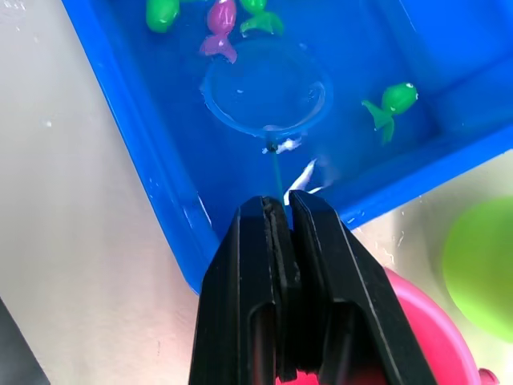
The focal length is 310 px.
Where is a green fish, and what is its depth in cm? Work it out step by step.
Pixel: (399, 96)
Opposite edges: (374, 122), (417, 99)
Apparent size = sqrt((417 - 374)^2 + (122 - 99)^2) = 49 px
Real size ≈ 3.1 cm
Depth = focal length * real size / apparent size = 310 * 3.1 / 49 = 19.6 cm
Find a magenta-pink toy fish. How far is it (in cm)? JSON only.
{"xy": [223, 11], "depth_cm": 17.8}
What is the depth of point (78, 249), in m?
0.19
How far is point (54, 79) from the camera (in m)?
0.20
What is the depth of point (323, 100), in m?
0.20
